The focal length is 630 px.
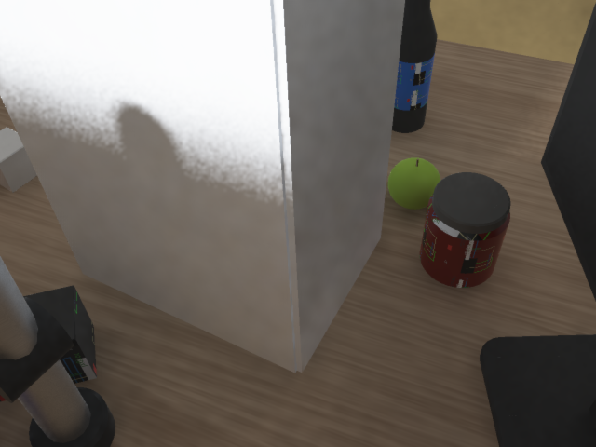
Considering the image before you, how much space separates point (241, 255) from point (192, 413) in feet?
0.615

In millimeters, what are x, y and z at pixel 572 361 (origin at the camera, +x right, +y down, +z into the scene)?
(276, 139, 637)

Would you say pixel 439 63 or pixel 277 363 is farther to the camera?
pixel 439 63

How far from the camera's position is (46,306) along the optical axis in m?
0.621

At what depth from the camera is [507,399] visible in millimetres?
612

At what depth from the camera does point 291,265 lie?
521 millimetres

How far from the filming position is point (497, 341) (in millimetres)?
655

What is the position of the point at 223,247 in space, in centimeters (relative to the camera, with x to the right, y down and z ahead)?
(-6.5, 2.1, 54.7)

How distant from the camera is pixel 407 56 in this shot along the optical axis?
0.804m

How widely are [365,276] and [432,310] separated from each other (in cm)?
8.5

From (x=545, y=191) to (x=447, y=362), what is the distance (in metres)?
0.293

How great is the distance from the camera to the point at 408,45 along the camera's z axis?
79.3cm

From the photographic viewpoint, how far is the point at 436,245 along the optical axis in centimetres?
67.9

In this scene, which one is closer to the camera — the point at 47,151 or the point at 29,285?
the point at 47,151

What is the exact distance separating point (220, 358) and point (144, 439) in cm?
10.8

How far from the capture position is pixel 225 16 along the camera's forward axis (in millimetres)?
367

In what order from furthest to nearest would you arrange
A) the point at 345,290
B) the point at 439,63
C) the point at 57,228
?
the point at 439,63 → the point at 57,228 → the point at 345,290
